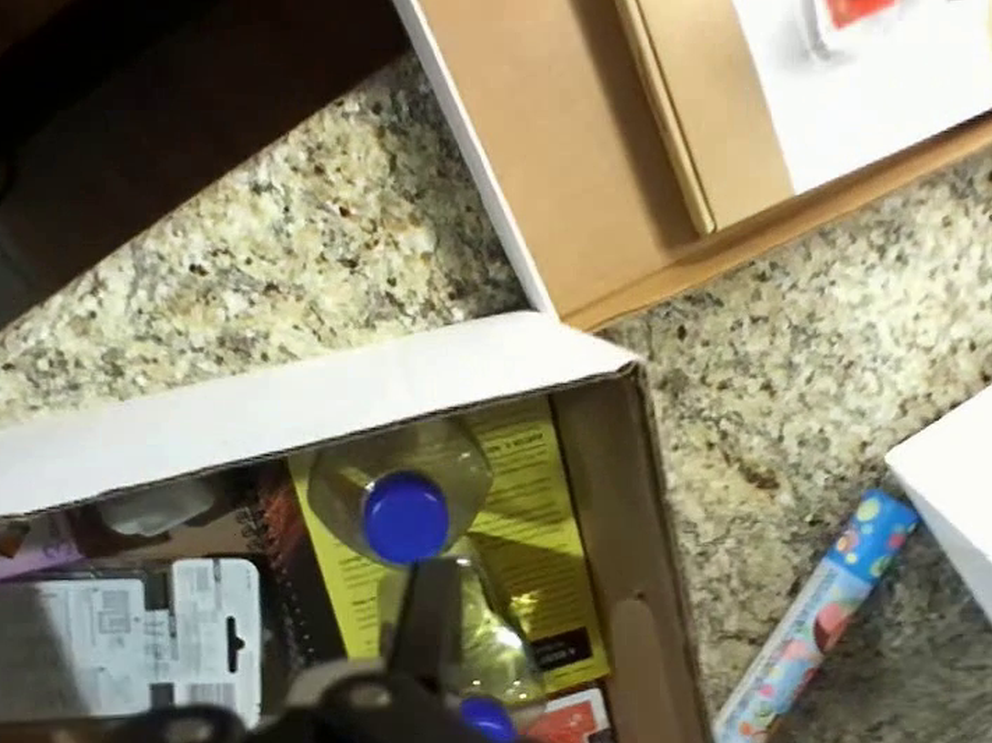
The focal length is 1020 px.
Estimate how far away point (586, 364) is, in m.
0.339
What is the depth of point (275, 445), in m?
0.312
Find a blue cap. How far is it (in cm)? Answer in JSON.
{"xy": [409, 505], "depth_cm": 35.3}
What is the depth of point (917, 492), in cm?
55.6
